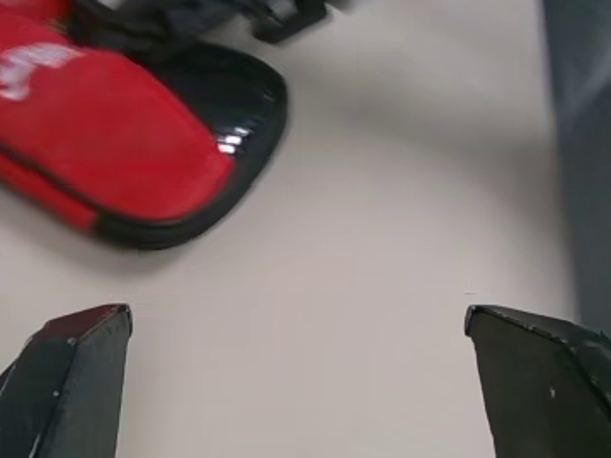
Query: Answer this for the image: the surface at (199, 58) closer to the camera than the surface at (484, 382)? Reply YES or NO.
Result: NO.
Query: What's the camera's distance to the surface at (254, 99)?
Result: ~25.8 cm.
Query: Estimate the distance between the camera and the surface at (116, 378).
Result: ~9.0 cm.
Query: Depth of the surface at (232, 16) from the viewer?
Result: ~25.5 cm.
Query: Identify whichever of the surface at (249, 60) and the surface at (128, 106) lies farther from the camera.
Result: The surface at (249, 60).
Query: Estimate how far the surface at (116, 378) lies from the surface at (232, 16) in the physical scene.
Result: ~19.4 cm.
